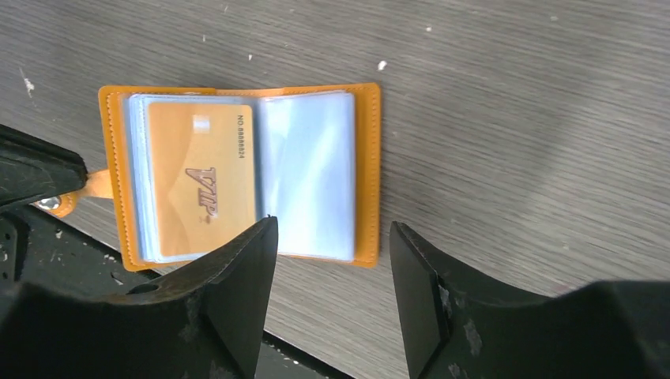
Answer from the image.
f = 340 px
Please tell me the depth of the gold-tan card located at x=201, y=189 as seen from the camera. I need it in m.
0.194 meters
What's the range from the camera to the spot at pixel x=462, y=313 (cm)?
6.2 centimeters
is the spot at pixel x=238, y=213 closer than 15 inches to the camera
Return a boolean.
True
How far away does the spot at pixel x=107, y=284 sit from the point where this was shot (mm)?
279 millimeters
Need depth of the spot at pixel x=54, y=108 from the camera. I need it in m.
0.262 meters
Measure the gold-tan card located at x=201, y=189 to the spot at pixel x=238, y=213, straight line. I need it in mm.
25 millimeters
